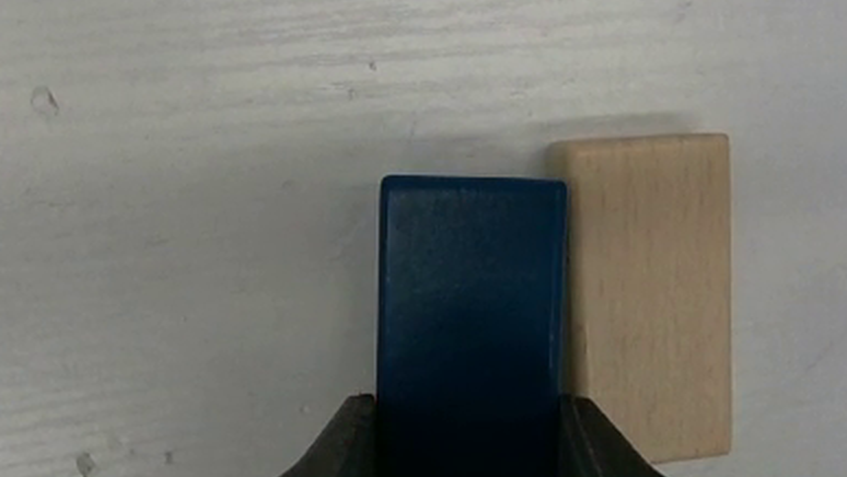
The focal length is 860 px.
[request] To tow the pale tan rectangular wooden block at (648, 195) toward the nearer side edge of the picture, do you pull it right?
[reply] yes
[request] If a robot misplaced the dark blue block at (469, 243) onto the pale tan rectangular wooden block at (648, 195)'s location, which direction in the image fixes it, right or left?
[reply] left
